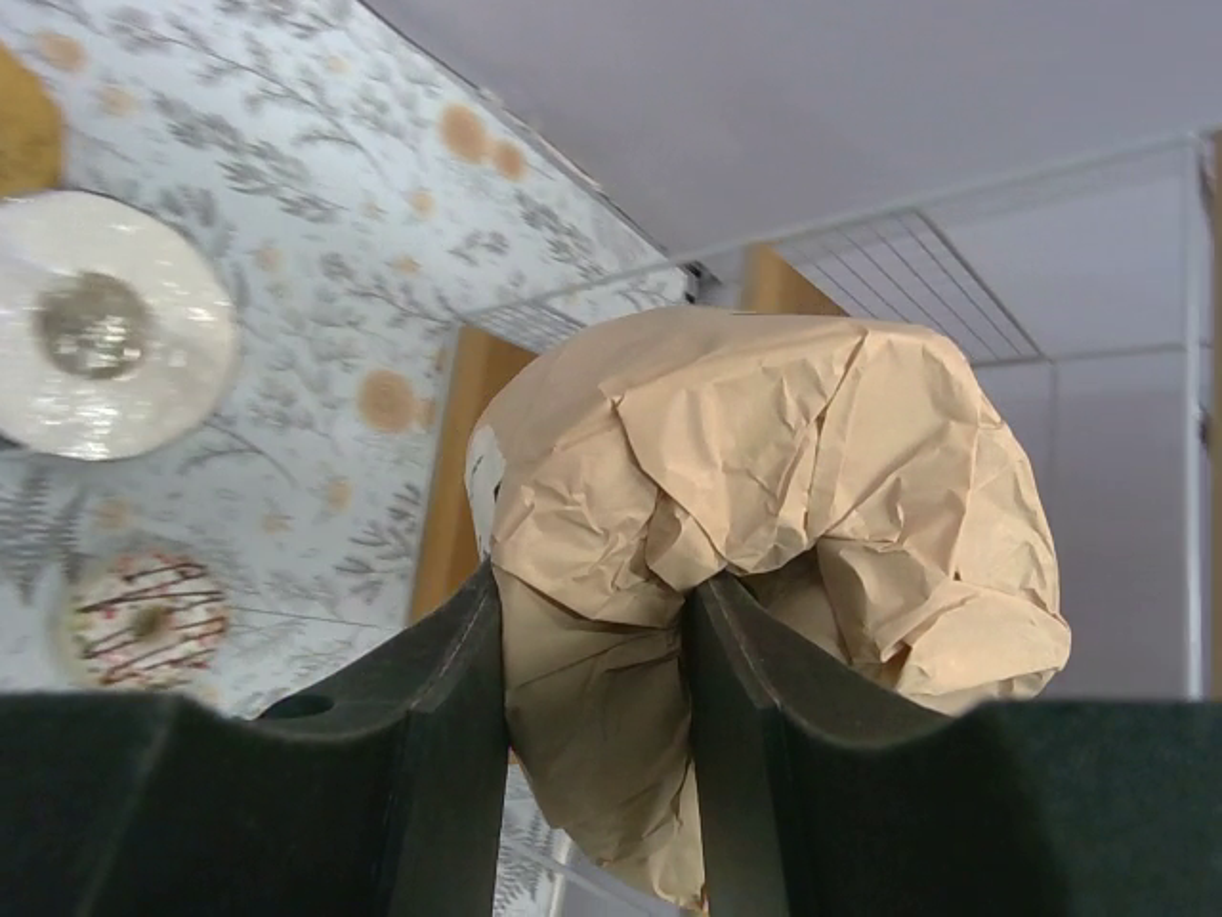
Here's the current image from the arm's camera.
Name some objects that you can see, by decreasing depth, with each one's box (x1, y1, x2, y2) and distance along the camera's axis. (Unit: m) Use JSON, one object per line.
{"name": "white wire rack", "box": [472, 136, 1212, 697], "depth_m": 0.507}
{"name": "donut", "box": [65, 550, 231, 692], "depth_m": 0.355}
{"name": "white plate", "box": [0, 191, 239, 460], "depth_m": 0.299}

